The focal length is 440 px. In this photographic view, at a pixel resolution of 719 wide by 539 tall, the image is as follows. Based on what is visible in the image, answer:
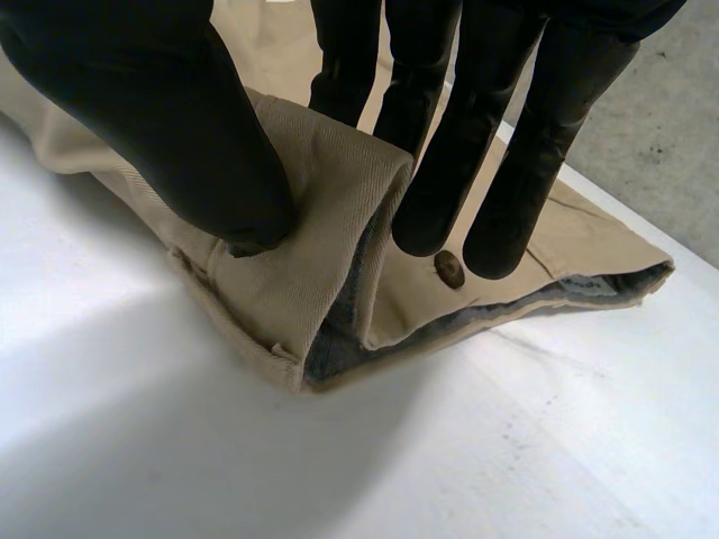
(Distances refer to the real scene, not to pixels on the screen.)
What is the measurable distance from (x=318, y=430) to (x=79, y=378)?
2.68 inches

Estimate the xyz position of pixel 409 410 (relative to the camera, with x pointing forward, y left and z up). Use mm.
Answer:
(153, -19, -50)

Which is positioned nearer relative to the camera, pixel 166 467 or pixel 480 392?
pixel 166 467

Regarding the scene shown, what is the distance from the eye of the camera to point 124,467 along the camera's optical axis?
10.8 cm

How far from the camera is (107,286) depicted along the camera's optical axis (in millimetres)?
143

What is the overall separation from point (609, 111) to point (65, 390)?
0.68m

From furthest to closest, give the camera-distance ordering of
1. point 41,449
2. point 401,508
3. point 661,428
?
point 661,428 > point 401,508 > point 41,449

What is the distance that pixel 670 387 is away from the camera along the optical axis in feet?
0.81

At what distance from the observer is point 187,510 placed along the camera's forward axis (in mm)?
106

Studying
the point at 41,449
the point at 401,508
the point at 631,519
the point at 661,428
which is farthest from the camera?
the point at 661,428

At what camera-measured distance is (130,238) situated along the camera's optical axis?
161mm

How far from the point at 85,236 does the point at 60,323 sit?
1.55 inches

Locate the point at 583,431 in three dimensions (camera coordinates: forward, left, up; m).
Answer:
(0.185, -0.096, -0.070)

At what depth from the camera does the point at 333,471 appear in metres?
0.13

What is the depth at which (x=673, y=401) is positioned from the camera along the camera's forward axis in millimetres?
238

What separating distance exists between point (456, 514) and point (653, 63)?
2.091 feet

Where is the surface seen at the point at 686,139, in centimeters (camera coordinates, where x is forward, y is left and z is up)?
(55.1, -41.7, 15.9)

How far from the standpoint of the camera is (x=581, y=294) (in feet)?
0.88

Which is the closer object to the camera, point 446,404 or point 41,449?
point 41,449

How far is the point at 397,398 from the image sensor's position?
15.5 cm

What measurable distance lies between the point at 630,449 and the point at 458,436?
9.2cm

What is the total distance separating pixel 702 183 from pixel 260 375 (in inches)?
25.23

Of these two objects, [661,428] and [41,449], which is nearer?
[41,449]
